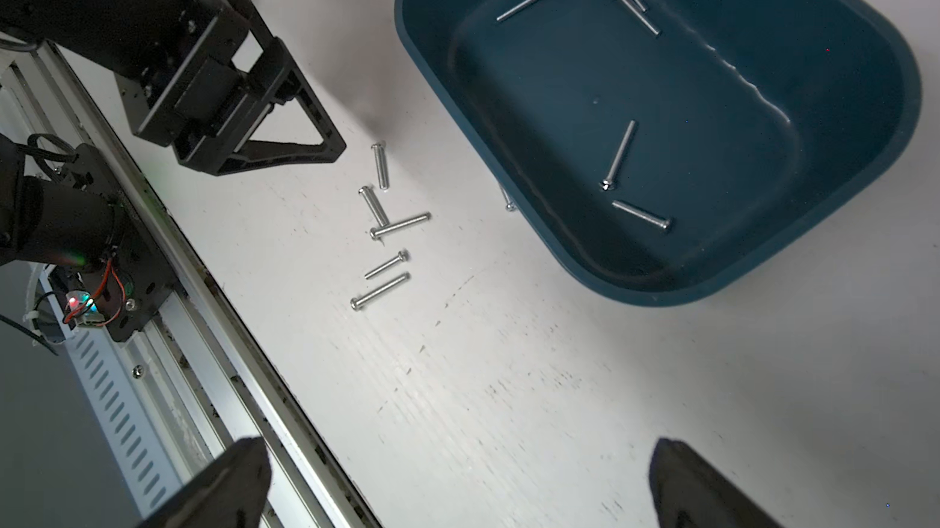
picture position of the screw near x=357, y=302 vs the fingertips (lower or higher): higher
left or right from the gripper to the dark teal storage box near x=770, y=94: right
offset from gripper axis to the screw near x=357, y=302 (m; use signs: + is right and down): [-0.07, 0.08]
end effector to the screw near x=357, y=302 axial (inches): 7
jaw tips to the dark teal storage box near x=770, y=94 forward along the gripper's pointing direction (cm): 18
